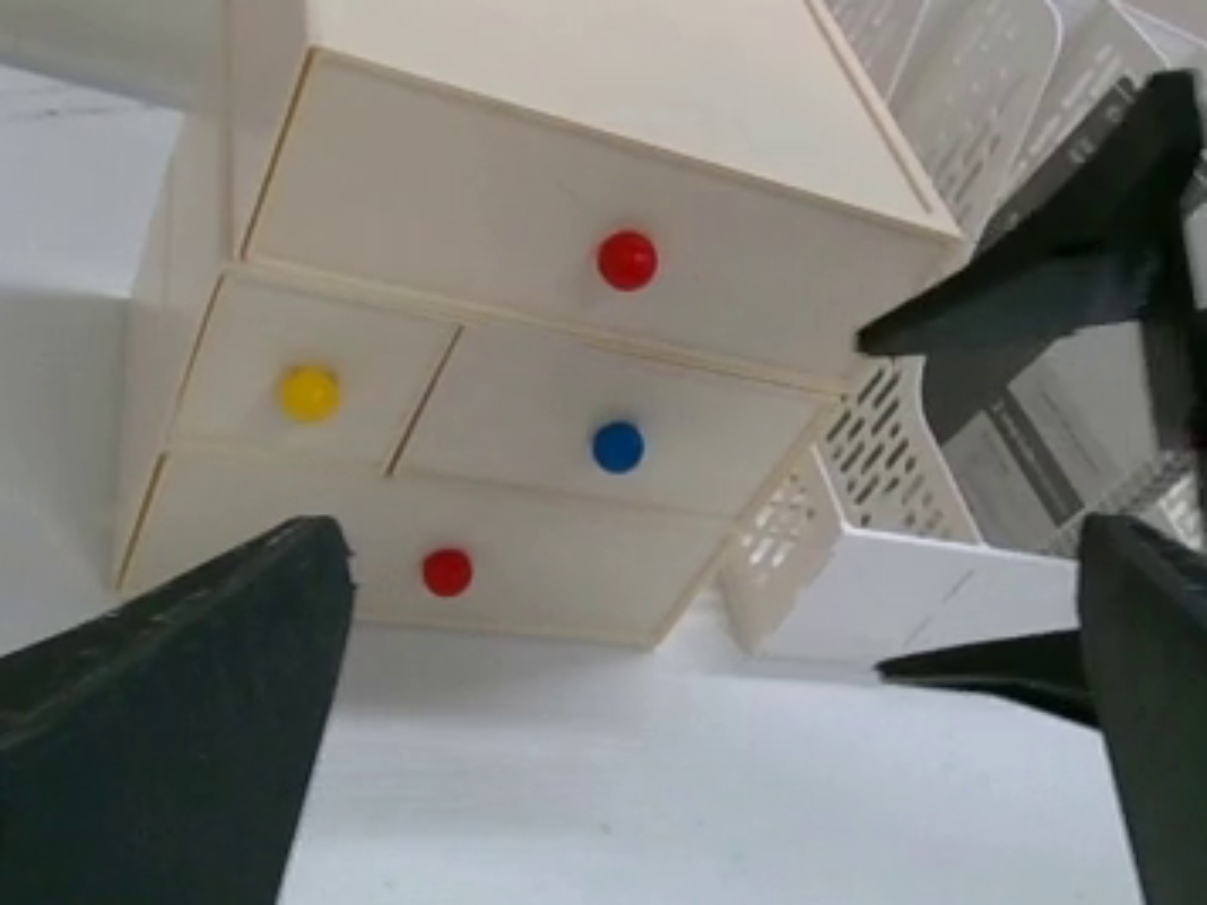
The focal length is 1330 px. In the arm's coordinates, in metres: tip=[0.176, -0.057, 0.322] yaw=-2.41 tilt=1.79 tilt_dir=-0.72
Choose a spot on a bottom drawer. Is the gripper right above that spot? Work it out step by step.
Bottom drawer: at (449, 557)
Spot straight below the gripper: below the image
Gap right in the image ≈ 0.021 m
Gap up in the image ≈ 0.260 m
Image right, in the arm's axes = (cos(yaw), sin(yaw)) = (cos(-2.41), sin(-2.41)) = (-0.744, -0.668)
Image up, in the arm's axes = (-sin(yaw), cos(yaw)) = (0.668, -0.744)
Move = gap right × image right + gap up × image up = 0.021 × (-0.744, -0.668) + 0.260 × (0.668, -0.744) = (0.158, -0.207) m
Goal = tip + move = (0.176, -0.057) + (0.158, -0.207) = (0.334, -0.264) m
Distance to move = √(0.158² + (-0.207)²) = 0.260 m
Lined up (within 0.02 m)? 0.260 ≥ 0.02, so no
